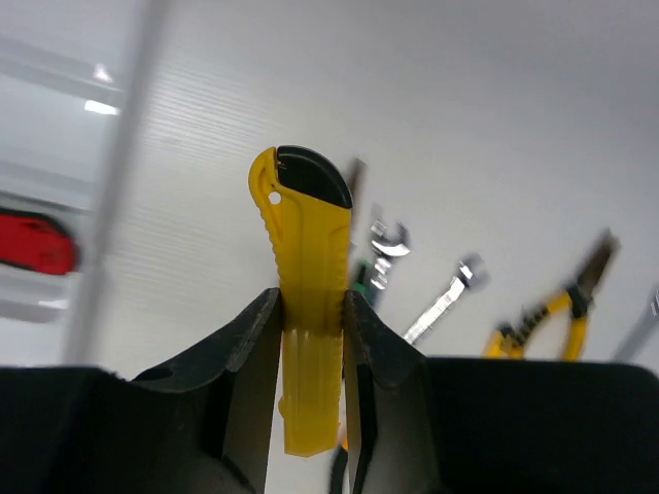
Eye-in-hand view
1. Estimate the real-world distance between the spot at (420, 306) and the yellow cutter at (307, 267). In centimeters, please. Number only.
24.1
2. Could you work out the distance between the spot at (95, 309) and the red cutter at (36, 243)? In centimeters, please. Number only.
6.3
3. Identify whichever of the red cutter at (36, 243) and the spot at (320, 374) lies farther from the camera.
red cutter at (36, 243)
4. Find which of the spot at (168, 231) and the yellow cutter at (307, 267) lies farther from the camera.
spot at (168, 231)
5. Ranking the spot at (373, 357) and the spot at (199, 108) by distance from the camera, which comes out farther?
spot at (199, 108)
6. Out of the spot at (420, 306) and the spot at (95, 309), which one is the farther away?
spot at (420, 306)
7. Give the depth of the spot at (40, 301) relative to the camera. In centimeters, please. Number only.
28.7
